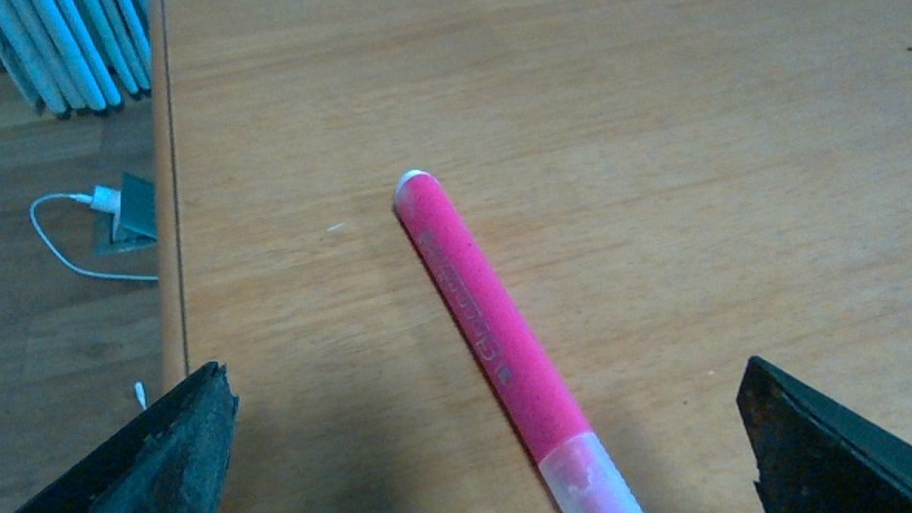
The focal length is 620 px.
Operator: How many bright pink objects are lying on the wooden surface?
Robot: One
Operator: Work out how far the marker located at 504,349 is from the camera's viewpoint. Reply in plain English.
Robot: Estimated at 15.3 centimetres.
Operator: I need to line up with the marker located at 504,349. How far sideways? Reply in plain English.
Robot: My estimate is 1.3 centimetres to the right.
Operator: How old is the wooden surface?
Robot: Can't tell from the photo
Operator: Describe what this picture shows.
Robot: A pink, marker-like stick with a pale end lies on a wooden surface between two dark gripper fingers, with a white cable and some pale blue slats off to the left.
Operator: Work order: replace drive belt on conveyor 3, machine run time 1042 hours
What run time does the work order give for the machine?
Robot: The work order gives a run time of 1042 hours.
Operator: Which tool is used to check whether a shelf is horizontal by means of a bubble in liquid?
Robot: A spirit level
